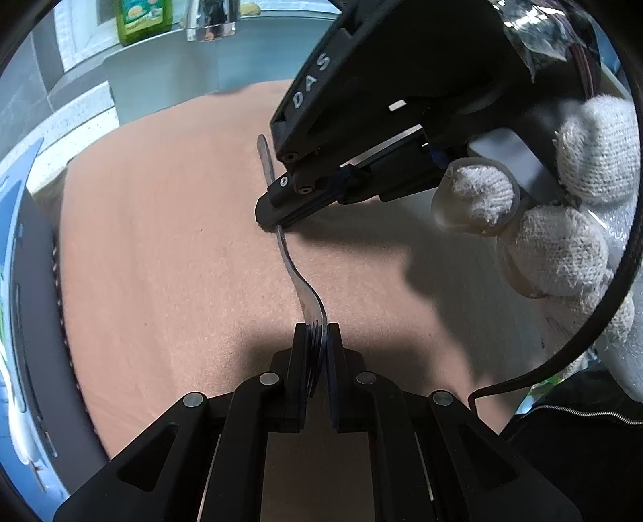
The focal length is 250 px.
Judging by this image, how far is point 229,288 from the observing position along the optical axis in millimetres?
132

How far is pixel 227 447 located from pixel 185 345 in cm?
8.6

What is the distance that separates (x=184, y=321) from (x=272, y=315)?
50 millimetres

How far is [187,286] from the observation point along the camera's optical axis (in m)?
0.128

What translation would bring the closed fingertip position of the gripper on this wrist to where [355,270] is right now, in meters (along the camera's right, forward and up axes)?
(0.024, 0.018, 0.032)

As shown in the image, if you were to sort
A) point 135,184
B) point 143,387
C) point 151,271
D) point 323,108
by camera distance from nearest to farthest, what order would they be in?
1. point 323,108
2. point 143,387
3. point 151,271
4. point 135,184

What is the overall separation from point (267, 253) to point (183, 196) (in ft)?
0.251

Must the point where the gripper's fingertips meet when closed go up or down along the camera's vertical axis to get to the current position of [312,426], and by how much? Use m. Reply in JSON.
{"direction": "down", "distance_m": 0.049}

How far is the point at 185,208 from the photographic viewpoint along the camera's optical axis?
14.6cm

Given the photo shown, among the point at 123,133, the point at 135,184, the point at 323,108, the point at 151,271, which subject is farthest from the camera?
the point at 123,133

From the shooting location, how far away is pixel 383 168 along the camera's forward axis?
11.9 centimetres

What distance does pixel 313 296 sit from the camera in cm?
12.8

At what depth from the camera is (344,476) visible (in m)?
0.100

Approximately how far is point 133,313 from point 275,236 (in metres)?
0.102

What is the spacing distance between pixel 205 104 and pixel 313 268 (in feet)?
0.678

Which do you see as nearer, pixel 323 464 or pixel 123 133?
pixel 323 464

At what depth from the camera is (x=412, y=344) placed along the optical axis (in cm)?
13.7

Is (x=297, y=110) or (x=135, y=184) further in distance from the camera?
(x=135, y=184)

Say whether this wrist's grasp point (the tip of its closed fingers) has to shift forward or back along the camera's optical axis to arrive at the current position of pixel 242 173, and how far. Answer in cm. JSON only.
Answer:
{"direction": "forward", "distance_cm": 3.3}

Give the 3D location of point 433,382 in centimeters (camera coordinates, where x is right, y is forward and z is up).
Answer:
(7.3, 12.9, -7.2)

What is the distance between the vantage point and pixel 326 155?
0.095m

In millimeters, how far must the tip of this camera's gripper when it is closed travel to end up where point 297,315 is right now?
13

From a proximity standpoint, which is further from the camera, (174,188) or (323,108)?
(174,188)

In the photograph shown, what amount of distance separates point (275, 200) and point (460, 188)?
93mm

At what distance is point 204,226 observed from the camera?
0.143 m

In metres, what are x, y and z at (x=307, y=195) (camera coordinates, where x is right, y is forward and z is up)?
(-0.004, 0.124, 0.037)

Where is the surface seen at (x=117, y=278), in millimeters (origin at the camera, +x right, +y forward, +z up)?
(-128, 121, -8)
